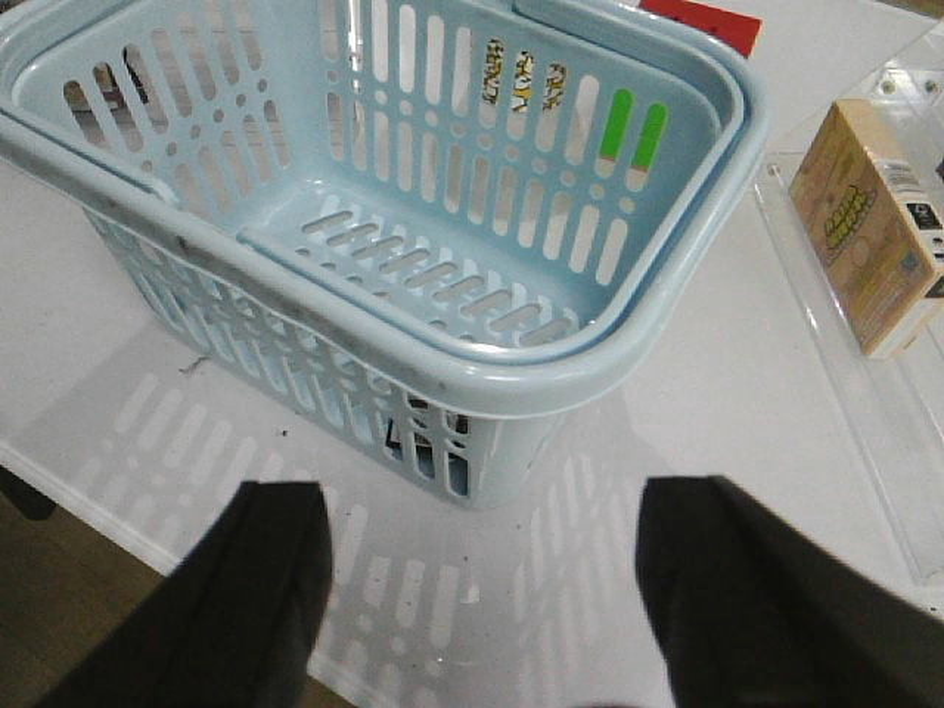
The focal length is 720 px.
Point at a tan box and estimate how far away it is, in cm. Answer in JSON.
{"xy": [870, 217], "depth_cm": 45.0}
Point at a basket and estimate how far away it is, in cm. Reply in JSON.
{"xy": [431, 217], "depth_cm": 50.3}
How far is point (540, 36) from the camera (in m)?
0.373
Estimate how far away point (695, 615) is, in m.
0.085
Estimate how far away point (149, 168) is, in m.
0.406
